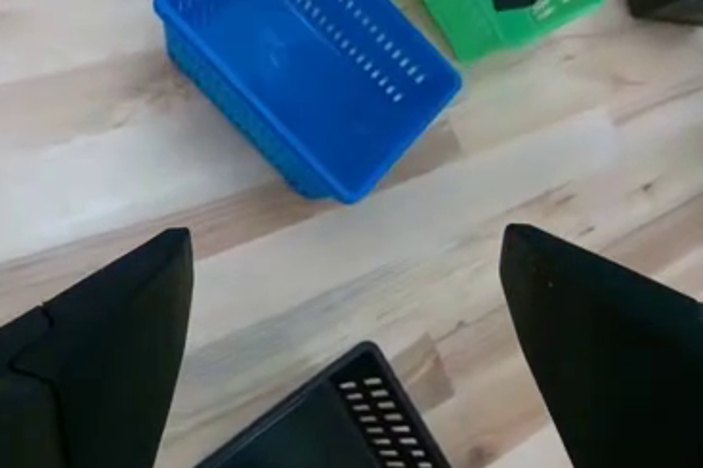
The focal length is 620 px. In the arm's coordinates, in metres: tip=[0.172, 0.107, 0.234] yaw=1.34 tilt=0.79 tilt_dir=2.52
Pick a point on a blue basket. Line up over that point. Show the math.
Blue basket: pixel (295, 44)
Spot straight below the gripper: (141, 342)
Gap right in the picture: about 0.085 m
Gap up in the picture: about 0.194 m
Picture right, in the arm's axes = (cos(yaw), sin(yaw)) = (cos(1.34), sin(1.34)) = (0.229, 0.973)
Picture up, in the arm's axes = (-sin(yaw), cos(yaw)) = (-0.973, 0.229)
Move = gap right * picture right + gap up * picture up = 0.085 * (0.229, 0.973) + 0.194 * (-0.973, 0.229) = (-0.169, 0.127) m
New position = tip + move = (0.172, 0.107) + (-0.169, 0.127) = (0.003, 0.234) m
Length of the move = sqrt((-0.169)^2 + 0.127^2) = 0.211 m
Lined up already (within 0.02 m)? 0.211 >= 0.02, so no
